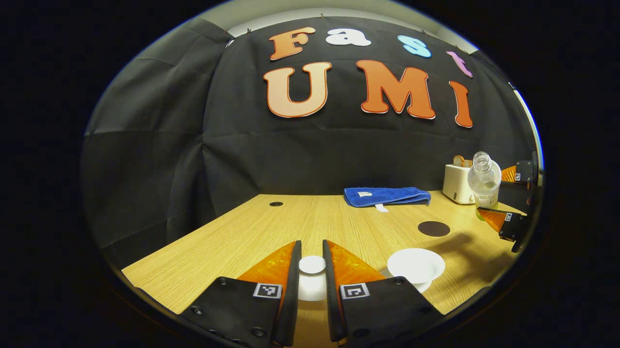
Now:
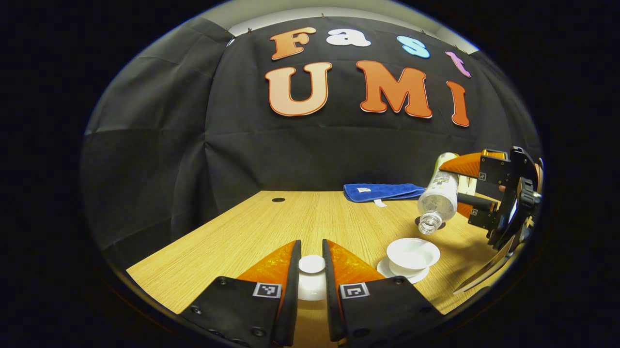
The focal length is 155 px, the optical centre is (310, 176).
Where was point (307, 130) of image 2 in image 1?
[306, 132]
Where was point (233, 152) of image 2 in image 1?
[230, 154]
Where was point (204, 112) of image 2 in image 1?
[201, 113]
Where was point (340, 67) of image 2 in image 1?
[340, 67]
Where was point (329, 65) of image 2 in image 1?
[329, 64]
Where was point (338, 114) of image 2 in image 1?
[338, 115]
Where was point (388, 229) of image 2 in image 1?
[389, 236]
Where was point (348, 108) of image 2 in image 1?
[349, 108]
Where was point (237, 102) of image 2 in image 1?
[235, 103]
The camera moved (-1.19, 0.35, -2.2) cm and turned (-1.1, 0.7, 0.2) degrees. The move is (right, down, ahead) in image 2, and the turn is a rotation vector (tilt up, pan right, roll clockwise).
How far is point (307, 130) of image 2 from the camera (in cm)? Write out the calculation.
Same point in image 1: (306, 132)
Lens distortion: too large to triangulate
Estimated depth ≈ 64.4 cm
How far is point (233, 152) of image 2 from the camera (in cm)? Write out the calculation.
Same point in image 1: (230, 154)
Lens distortion: too large to triangulate
Estimated depth ≈ 65.0 cm
